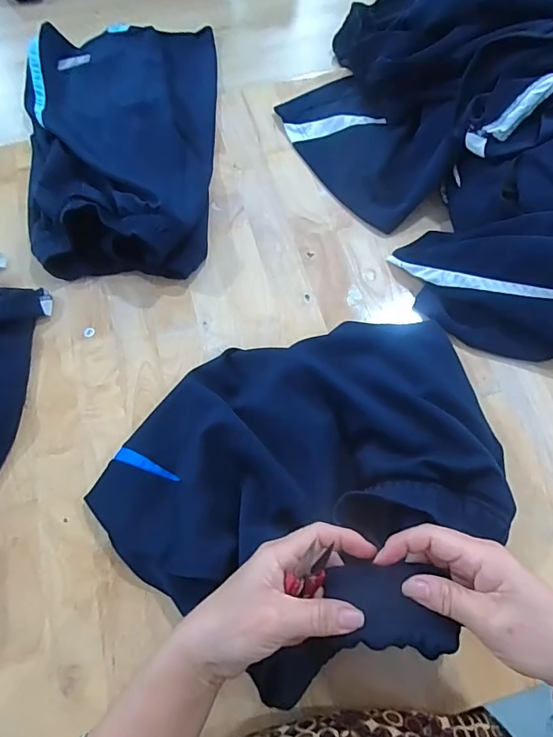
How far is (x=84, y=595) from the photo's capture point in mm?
412

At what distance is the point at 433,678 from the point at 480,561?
0.576 ft

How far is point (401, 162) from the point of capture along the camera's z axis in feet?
1.925

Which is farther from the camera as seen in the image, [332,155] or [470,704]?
[332,155]

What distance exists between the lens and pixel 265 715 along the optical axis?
0.373 meters

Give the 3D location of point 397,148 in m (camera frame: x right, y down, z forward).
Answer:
(0.162, -0.295, 0.598)

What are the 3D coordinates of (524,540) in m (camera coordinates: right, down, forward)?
(0.231, 0.160, 0.416)

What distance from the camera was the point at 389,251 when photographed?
552mm

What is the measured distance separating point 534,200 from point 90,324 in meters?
0.506

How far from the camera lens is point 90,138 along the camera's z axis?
620mm

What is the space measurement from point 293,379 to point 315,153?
36.5cm

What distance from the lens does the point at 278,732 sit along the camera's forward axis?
0.339 m

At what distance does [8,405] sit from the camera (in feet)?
1.578

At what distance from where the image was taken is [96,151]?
0.604m

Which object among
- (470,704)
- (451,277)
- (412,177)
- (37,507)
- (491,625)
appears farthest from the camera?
(412,177)

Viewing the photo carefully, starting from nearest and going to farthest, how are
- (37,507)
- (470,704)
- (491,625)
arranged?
(491,625) → (470,704) → (37,507)

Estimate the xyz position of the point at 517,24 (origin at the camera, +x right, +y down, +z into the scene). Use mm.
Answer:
(292, -417, 541)

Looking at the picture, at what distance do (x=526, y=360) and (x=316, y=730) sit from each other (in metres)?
0.402

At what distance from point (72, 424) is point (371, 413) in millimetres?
314

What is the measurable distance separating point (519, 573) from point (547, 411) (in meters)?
0.251

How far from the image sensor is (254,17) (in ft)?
2.631

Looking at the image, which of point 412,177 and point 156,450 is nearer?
point 156,450

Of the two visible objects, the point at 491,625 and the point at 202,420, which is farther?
the point at 202,420
